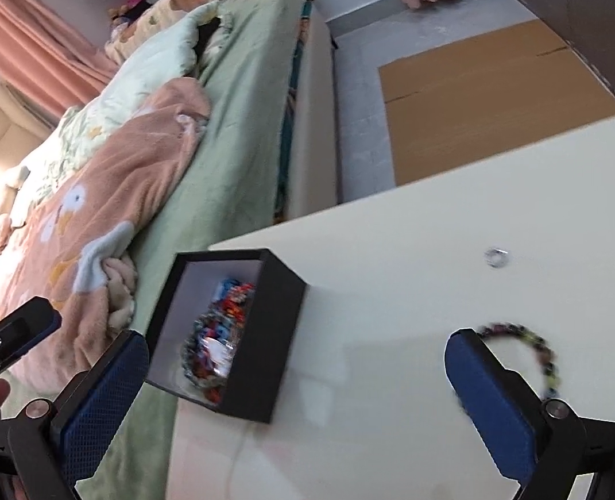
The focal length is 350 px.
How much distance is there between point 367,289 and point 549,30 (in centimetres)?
124.1

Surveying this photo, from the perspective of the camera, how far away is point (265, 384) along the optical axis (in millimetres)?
234

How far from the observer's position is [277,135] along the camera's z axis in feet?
2.03

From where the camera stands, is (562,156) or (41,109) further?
(41,109)

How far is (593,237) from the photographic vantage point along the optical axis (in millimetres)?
177

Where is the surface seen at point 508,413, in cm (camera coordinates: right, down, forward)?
(4.8, 3.9, 6.8)

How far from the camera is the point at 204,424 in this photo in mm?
264

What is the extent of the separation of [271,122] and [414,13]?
1208 mm

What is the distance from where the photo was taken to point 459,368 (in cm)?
9.6

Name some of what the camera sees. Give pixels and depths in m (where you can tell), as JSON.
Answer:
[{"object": "black box", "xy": [258, 343], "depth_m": 0.230}, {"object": "beaded bracelet", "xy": [529, 349]}]

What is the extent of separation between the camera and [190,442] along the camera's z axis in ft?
0.85

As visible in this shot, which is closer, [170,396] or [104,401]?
[104,401]

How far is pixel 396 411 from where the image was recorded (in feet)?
0.66

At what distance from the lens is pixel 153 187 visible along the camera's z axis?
0.50 metres

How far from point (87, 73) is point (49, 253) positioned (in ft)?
5.39

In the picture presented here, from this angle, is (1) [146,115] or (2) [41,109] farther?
(2) [41,109]

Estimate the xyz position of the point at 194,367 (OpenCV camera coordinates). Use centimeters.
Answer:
(-9.0, 9.5, 26.4)

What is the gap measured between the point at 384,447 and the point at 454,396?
5.3cm
